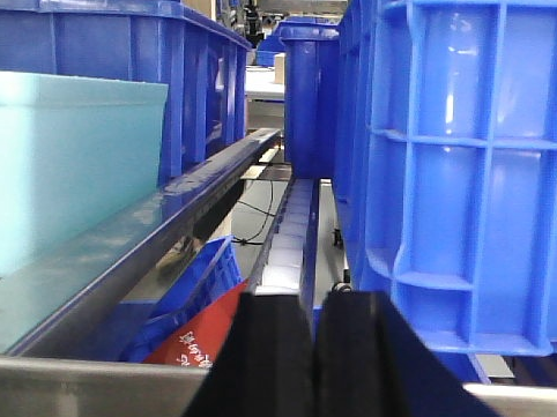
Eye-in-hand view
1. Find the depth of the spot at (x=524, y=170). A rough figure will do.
Estimated at 21 cm.
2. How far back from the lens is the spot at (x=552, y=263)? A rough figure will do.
About 21 cm.
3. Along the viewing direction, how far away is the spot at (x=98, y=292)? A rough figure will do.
I'd estimate 25 cm.
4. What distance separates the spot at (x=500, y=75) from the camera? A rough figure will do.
Roughly 20 cm.
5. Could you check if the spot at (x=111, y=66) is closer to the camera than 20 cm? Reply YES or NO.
NO
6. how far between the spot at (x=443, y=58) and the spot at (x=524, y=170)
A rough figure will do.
Best guess: 5 cm.
